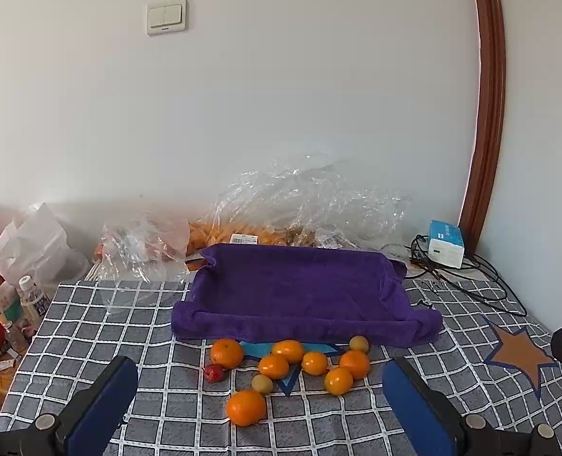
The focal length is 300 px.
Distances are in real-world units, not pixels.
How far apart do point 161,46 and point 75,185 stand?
1.277 ft

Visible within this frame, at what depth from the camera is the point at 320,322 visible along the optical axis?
1.237 feet

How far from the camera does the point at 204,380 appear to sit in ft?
1.026

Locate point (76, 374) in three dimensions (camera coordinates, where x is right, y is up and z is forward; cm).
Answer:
(-26.8, -18.2, 28.0)

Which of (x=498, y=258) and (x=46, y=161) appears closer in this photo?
(x=46, y=161)

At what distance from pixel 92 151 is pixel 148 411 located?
0.586 m

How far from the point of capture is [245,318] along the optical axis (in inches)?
14.66

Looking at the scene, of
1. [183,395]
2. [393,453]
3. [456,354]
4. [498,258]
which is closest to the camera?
[393,453]

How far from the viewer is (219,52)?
1.773ft

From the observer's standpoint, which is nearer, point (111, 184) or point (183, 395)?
point (183, 395)

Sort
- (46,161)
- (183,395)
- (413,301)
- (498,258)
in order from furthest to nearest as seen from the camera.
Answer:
(498,258) > (46,161) > (413,301) > (183,395)

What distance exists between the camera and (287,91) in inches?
23.37

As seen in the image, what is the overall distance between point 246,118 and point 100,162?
35.2 cm

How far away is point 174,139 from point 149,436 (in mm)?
567

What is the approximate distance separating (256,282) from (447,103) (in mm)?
658

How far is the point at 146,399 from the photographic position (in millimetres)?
276

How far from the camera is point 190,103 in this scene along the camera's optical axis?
57.6 cm

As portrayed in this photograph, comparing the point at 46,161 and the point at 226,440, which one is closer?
the point at 226,440

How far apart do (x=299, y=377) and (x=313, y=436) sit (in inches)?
3.37

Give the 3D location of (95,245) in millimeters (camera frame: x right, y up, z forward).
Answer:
(-481, -30, 659)

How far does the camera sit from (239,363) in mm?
336

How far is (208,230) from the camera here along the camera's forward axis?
0.610m

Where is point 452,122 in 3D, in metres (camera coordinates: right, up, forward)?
(0.452, 0.296, 0.653)
